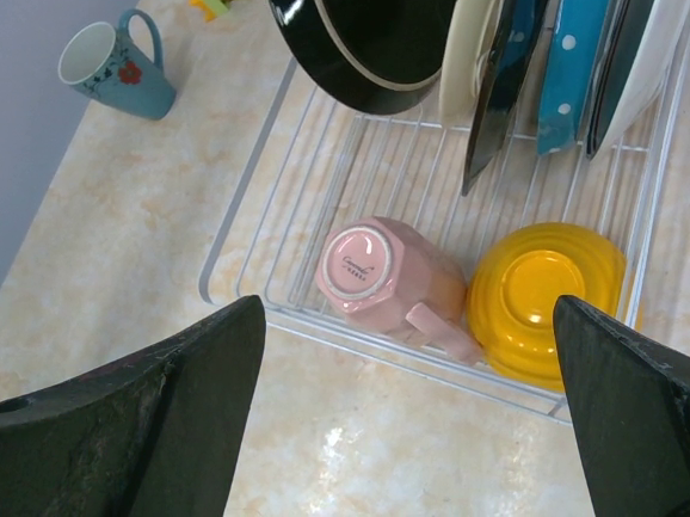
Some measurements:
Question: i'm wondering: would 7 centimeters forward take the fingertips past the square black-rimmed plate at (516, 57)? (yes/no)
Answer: No.

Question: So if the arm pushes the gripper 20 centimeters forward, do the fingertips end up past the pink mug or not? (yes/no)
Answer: Yes.

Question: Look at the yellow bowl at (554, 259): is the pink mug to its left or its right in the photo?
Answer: left

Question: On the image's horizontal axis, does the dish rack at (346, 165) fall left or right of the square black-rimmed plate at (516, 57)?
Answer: left

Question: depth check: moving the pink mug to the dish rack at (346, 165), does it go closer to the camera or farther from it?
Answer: farther

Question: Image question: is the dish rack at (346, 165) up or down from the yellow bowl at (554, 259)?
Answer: up

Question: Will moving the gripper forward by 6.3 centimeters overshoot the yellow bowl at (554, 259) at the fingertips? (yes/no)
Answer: No.

